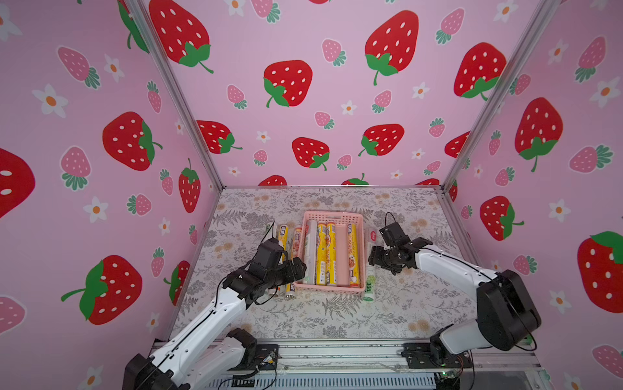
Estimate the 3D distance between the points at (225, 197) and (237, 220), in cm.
17.1
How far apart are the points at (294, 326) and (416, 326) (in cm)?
42.0
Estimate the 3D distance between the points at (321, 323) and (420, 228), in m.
0.60
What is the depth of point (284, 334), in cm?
80.3
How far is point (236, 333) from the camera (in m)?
0.68
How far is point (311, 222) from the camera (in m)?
1.05
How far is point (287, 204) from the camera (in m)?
1.17
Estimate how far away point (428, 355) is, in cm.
74.7
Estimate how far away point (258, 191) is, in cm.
122.6
